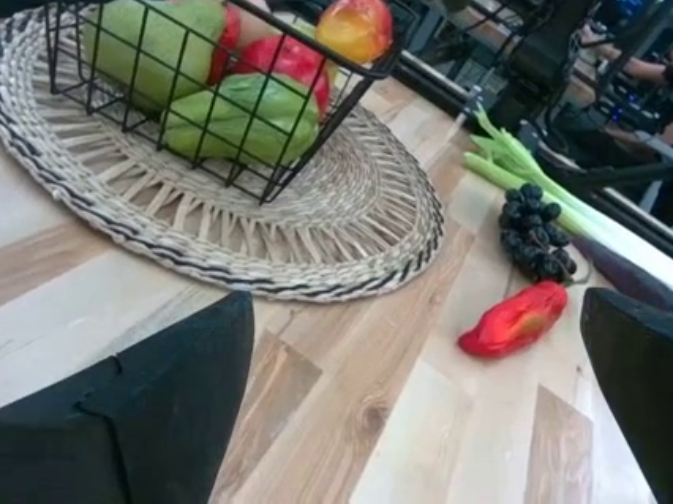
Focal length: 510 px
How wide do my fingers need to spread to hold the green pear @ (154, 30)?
93 mm
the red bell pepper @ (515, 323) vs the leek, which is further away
the leek
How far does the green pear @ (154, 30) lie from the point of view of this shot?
335 mm
